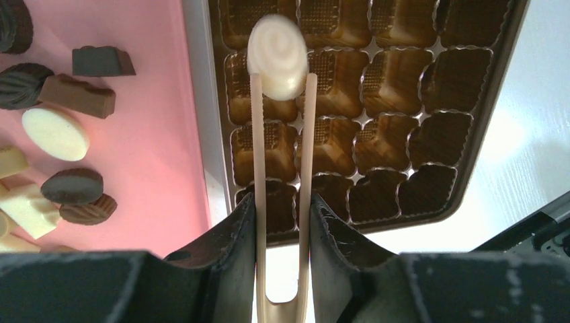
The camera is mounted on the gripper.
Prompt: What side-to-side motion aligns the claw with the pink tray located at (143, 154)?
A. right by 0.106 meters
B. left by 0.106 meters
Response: B

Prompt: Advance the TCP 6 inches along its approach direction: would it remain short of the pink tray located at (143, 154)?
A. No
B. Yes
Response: A

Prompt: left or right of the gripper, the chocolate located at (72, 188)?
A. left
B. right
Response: A

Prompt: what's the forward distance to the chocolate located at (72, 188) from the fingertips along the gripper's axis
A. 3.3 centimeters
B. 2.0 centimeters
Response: A

